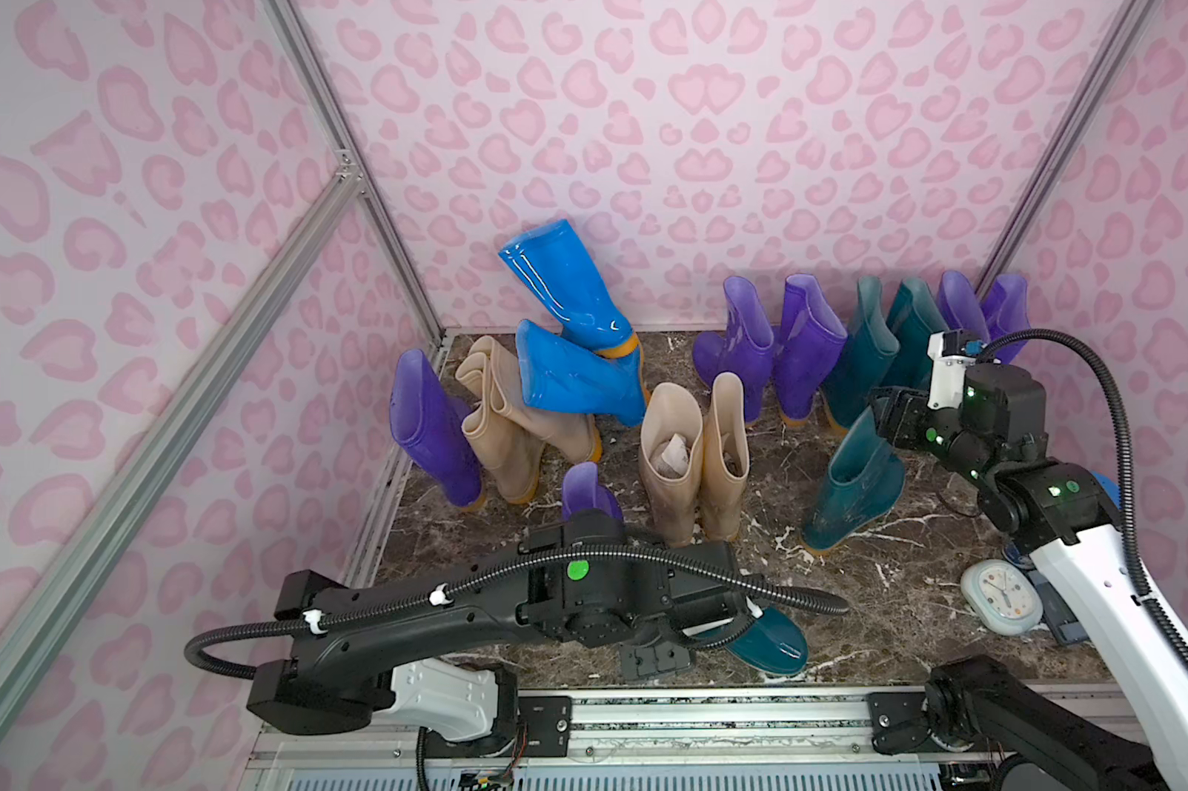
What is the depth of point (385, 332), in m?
1.09
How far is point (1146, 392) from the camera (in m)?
0.81
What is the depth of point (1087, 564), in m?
0.45
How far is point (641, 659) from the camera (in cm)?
51.3
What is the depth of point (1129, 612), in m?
0.43
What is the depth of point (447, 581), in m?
0.40
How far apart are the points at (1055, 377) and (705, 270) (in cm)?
68.1
